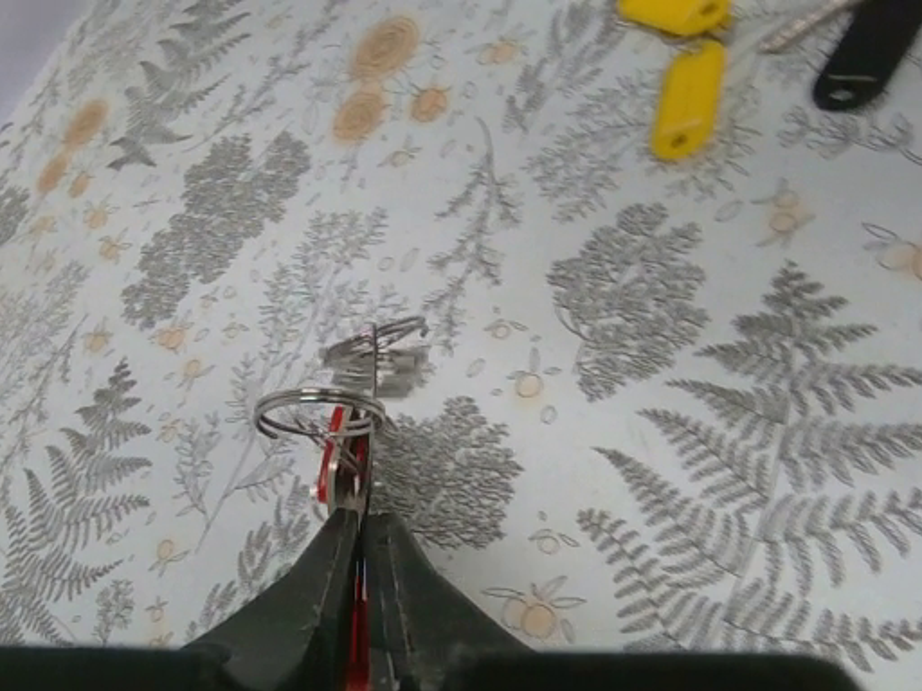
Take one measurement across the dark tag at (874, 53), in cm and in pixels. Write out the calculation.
Real size ≈ 2.1 cm
Edges: (842, 35), (897, 66)
Size in the image = √((897 - 842)² + (66 - 35)²) = 63 px
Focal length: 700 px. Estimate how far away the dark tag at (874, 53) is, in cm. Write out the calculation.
Depth = focal length × real size / size in the image = 700 × 2.1 / 63 = 23.3 cm
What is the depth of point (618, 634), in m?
0.207
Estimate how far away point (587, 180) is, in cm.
26.5
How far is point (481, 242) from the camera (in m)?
0.279
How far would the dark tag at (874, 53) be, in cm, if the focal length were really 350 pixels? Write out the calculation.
Depth = focal length × real size / size in the image = 350 × 2.1 / 63 = 11.7 cm
